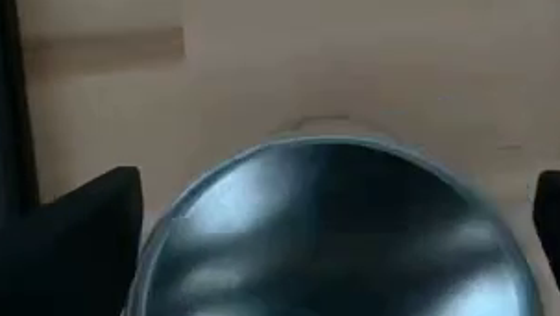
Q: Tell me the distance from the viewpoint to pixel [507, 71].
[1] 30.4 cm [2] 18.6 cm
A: 2
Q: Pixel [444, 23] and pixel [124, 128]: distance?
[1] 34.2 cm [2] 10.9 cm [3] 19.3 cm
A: 2
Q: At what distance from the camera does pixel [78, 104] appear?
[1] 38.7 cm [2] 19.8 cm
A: 2
